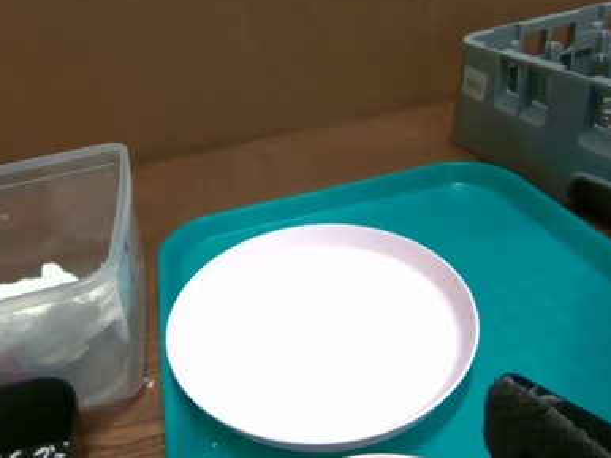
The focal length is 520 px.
Can you tell how far the big white plate at pixel <323, 324> is from the camera?
A. 203 millimetres
B. 332 millimetres
C. 125 millimetres
D. 76 millimetres
Answer:
B. 332 millimetres
In the real world, how wide is the big white plate at pixel <323, 324>?
A. 413 millimetres
B. 628 millimetres
C. 272 millimetres
D. 179 millimetres
Answer:
D. 179 millimetres
